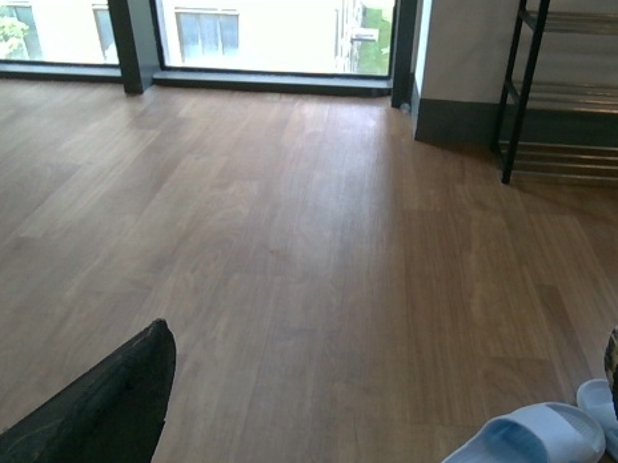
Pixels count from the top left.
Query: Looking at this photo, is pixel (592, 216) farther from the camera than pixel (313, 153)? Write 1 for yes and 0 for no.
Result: 0
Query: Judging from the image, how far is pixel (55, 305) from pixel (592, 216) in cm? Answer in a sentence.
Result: My estimate is 101.7 centimeters.
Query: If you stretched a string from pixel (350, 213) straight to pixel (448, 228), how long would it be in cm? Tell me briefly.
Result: roughly 19.7 centimeters
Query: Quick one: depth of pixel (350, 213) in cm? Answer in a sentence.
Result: Pixel (350, 213) sits about 108.5 centimeters away.
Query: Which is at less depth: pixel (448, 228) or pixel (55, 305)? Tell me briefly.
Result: Looks like pixel (55, 305).
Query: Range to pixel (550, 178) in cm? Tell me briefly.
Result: 120.8 centimeters, roughly.
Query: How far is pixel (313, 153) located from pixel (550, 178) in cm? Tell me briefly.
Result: Looks like 56.7 centimeters.
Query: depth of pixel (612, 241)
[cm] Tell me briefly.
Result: Estimated at 99.1 centimeters.
